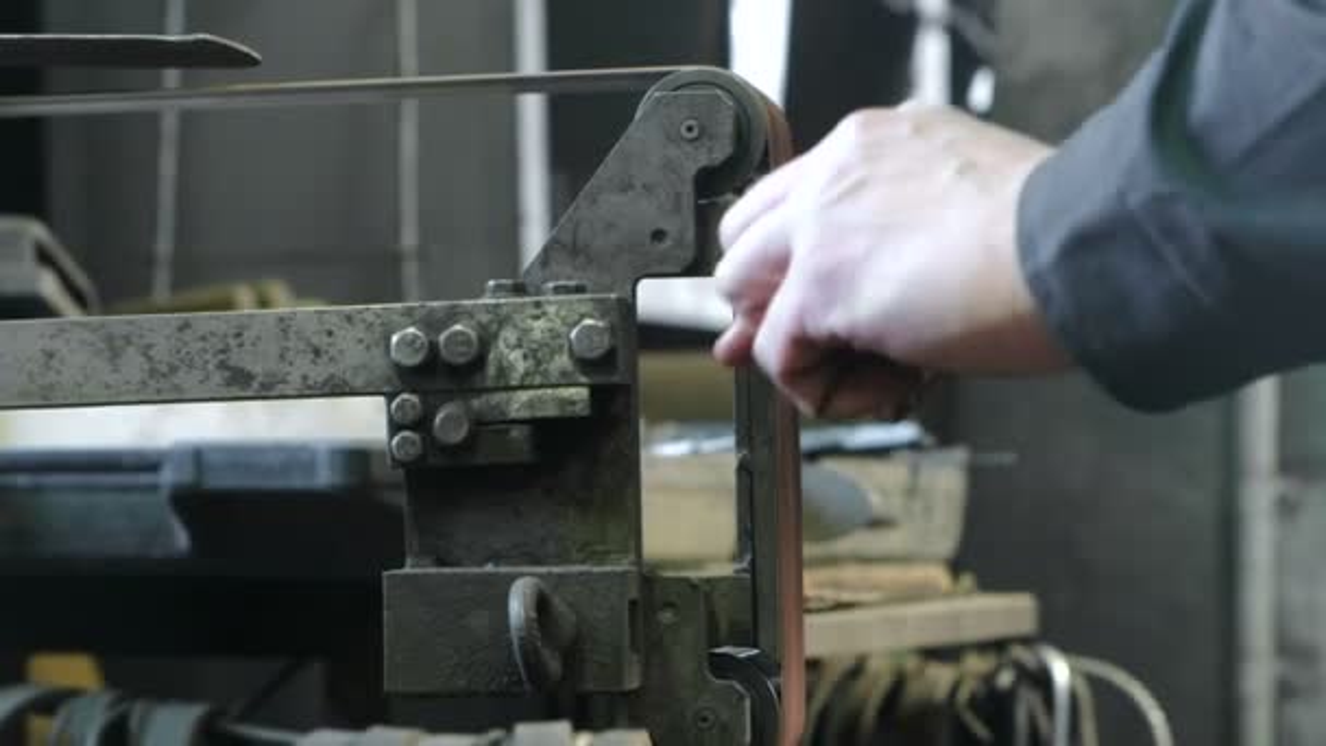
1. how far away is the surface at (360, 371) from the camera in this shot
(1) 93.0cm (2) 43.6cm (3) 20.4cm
(1) 93.0cm
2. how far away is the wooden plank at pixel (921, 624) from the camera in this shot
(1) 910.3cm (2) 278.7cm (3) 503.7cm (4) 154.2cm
(4) 154.2cm
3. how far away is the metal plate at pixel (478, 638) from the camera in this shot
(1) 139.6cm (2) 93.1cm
(2) 93.1cm
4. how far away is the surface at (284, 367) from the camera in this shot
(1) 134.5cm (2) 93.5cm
(2) 93.5cm
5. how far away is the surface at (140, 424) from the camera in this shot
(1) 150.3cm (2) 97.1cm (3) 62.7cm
(1) 150.3cm
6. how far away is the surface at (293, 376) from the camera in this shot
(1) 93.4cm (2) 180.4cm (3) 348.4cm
(1) 93.4cm
